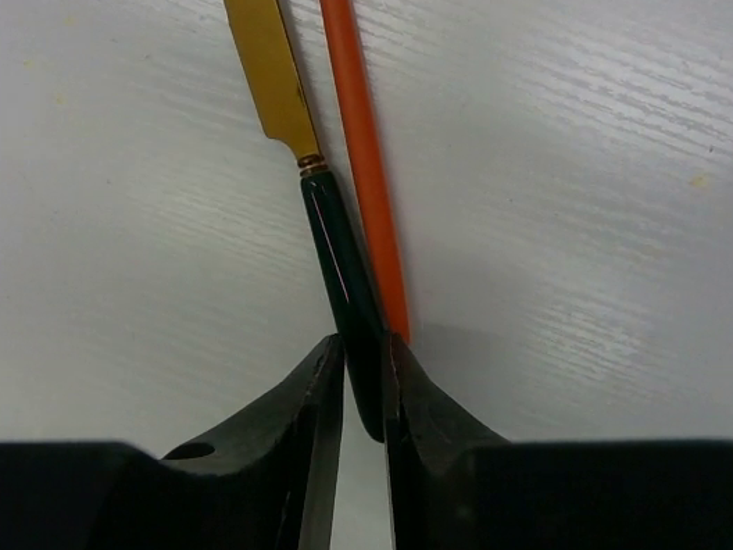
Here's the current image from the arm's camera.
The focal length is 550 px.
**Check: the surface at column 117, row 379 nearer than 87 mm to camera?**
No.

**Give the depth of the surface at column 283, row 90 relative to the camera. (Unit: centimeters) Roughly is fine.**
14 cm.

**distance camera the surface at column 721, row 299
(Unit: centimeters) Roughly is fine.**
14 cm.

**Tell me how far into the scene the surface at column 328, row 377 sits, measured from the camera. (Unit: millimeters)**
111 mm.

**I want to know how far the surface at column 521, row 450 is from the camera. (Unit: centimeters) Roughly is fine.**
3 cm.

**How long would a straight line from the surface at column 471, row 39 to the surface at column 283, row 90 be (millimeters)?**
49 mm.

